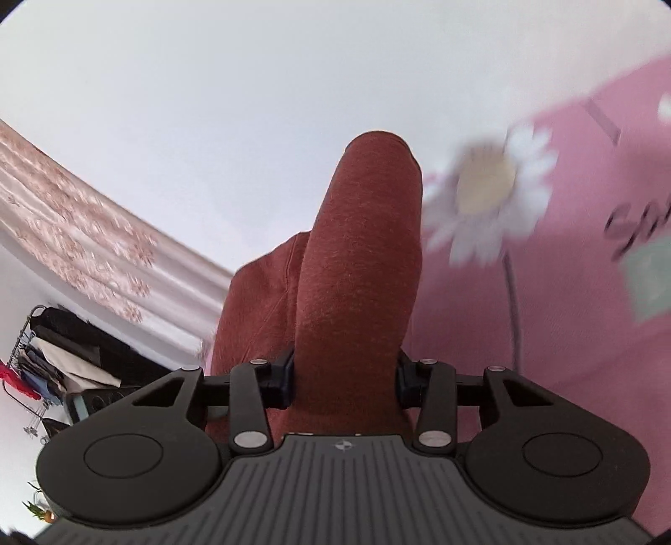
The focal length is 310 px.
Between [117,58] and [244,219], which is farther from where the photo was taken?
[244,219]

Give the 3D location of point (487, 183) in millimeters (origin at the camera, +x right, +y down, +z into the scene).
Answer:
(147, -95, 289)

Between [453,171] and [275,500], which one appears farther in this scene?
[453,171]

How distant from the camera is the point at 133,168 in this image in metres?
0.423

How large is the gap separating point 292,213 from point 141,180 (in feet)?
0.927

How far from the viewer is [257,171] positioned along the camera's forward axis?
414 millimetres

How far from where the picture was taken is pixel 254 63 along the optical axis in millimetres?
289

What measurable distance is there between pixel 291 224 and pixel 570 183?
1.290 feet

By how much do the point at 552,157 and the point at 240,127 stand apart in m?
0.362

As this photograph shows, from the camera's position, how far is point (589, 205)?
0.589ft

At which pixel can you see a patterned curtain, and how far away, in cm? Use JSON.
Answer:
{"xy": [84, 235], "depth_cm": 69.3}

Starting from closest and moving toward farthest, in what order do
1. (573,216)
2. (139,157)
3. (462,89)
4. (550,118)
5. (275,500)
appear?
(275,500), (573,216), (550,118), (462,89), (139,157)

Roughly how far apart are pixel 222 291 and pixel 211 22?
70.1 cm

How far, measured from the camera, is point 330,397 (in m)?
0.102

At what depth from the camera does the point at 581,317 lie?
15.2 centimetres

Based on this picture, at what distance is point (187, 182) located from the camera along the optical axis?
0.441m

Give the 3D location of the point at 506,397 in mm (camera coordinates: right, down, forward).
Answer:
(42, 32, 70)

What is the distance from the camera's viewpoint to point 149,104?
0.329 metres
